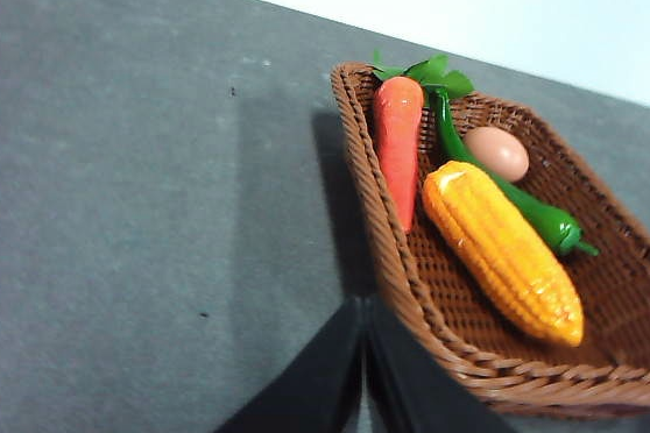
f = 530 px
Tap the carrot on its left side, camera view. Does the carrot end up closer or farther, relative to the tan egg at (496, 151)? Closer.
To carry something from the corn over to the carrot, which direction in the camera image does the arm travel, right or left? Left.
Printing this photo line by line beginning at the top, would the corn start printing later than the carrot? Yes.
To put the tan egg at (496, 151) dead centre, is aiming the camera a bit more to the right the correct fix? Yes.
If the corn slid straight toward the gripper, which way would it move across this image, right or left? Left.
